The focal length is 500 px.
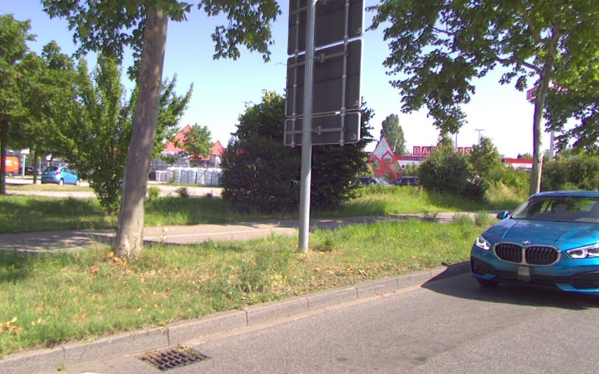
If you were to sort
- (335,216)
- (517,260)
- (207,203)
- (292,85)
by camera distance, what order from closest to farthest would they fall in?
1. (517,260)
2. (292,85)
3. (335,216)
4. (207,203)

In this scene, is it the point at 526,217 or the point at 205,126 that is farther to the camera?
the point at 205,126

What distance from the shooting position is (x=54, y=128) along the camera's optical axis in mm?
13957

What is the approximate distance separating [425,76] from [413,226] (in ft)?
19.3

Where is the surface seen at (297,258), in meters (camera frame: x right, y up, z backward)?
(-0.04, -1.16, -8.41)

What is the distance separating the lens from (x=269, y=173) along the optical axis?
18463mm

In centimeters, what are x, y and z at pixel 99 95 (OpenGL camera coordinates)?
(-528, 234, -1263)

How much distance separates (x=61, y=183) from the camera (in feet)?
109

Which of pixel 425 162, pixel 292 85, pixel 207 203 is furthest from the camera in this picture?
pixel 425 162

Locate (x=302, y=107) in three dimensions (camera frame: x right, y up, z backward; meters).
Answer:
(0.04, 1.47, -9.59)

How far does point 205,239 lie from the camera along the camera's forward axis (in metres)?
9.95

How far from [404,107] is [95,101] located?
1013 cm

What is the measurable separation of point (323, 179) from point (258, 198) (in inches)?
111

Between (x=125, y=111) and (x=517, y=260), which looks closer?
(x=517, y=260)

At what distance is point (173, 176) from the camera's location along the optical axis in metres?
50.0

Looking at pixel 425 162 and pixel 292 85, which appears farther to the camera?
pixel 425 162

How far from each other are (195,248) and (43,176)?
1222 inches

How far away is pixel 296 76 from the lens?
979cm

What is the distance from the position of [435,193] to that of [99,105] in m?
20.9

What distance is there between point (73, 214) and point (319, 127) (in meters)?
9.10

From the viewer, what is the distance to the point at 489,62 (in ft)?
64.4

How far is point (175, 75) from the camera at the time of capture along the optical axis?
14.1 meters

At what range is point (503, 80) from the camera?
2018 cm
